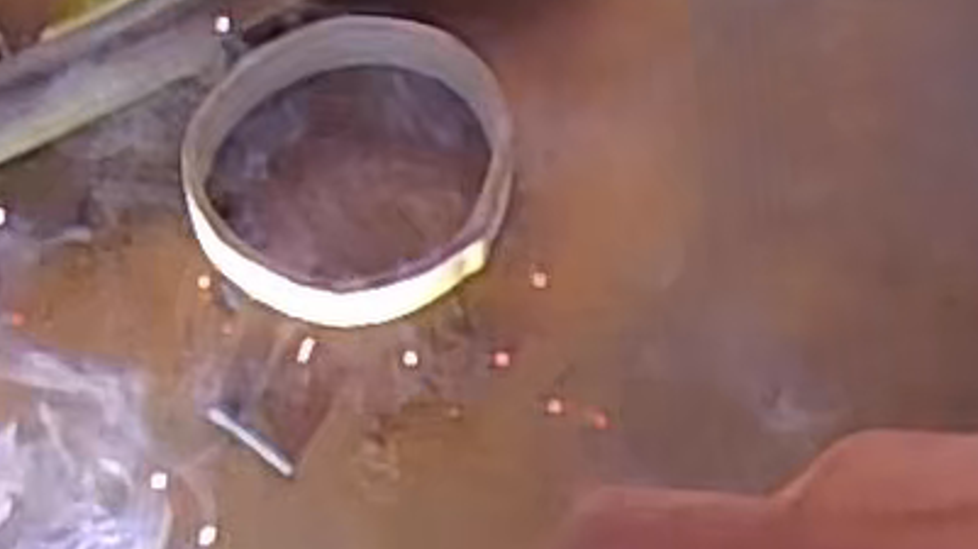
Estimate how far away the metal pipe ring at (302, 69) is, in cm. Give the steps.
Edge pixels: (179, 172), (514, 172)
Real size ~ 9.1 cm
Size in the image = 514 - 179 = 335 px
Focal length ~ 1720 px
Distance from the camera = focal length * real size / size in the image = 1720 * 9.1 / 335 = 46.7 cm
